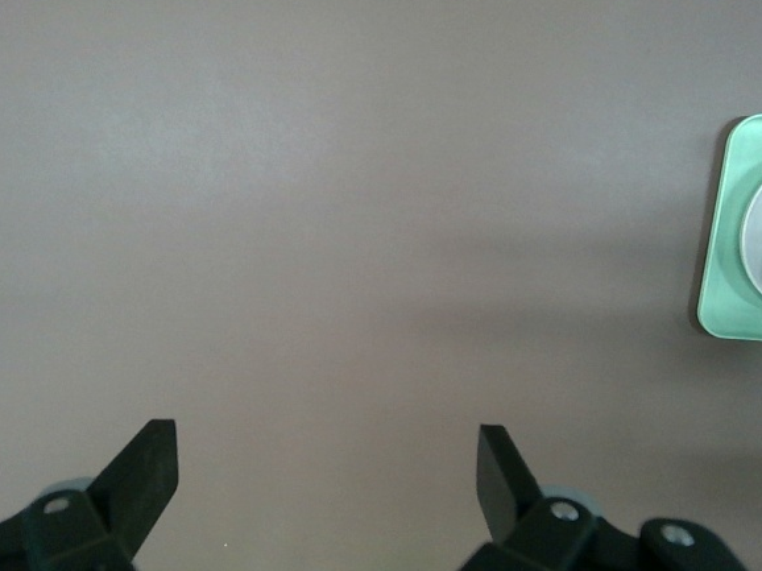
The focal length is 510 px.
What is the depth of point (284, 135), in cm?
59.8
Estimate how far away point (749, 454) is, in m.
0.65
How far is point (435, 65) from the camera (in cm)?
58.6
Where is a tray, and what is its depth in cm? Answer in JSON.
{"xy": [725, 281], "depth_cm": 61.0}
